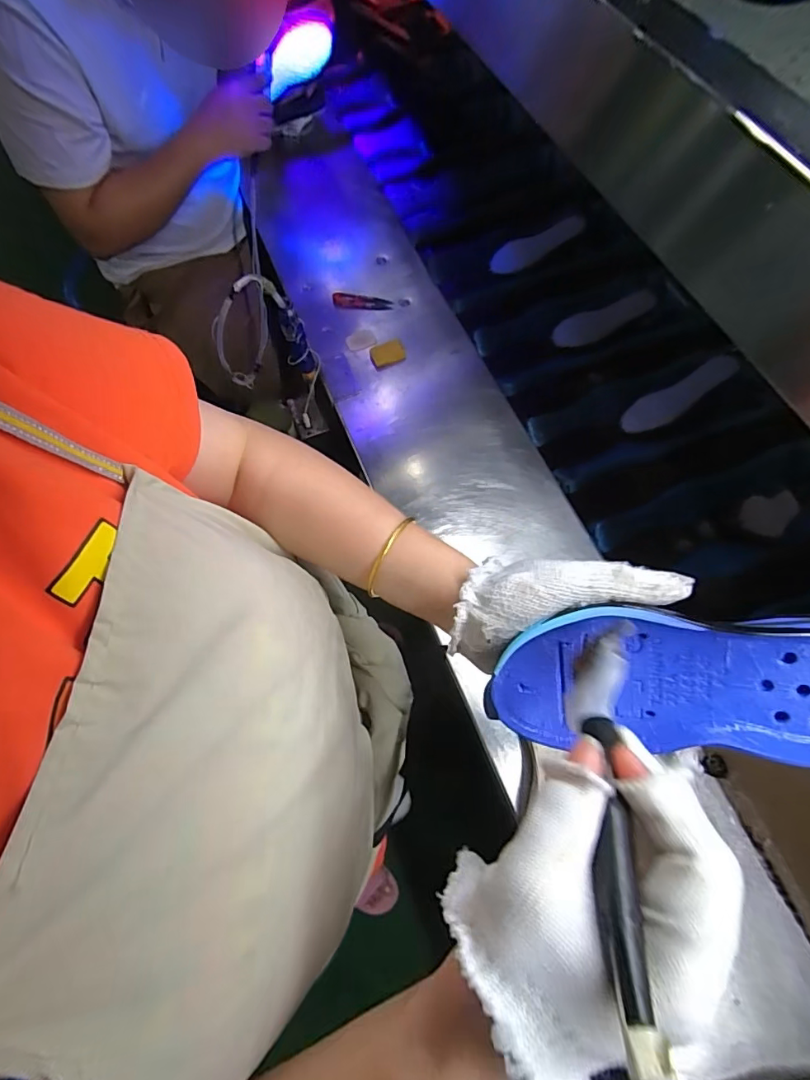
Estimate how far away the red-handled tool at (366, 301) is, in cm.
81.6
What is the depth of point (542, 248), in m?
0.854
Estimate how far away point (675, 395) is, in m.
0.720
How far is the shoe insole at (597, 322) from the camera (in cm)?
80.6
